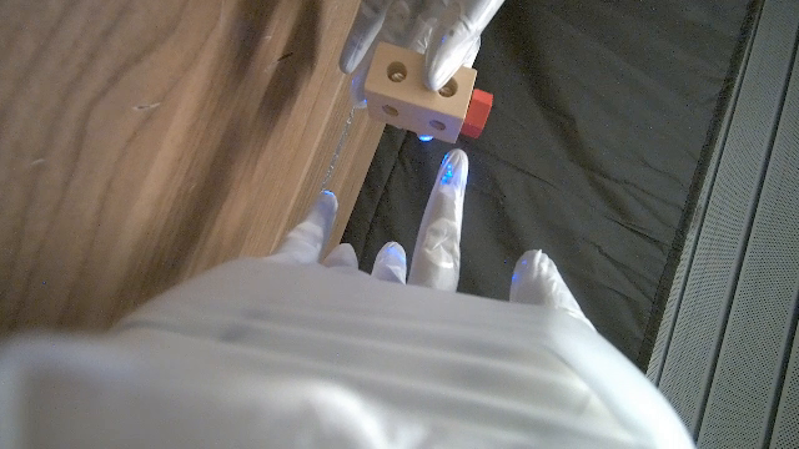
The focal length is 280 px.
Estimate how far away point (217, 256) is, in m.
0.226
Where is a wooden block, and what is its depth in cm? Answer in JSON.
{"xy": [422, 111], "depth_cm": 16.4}
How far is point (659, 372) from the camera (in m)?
1.154
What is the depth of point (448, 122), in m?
0.165
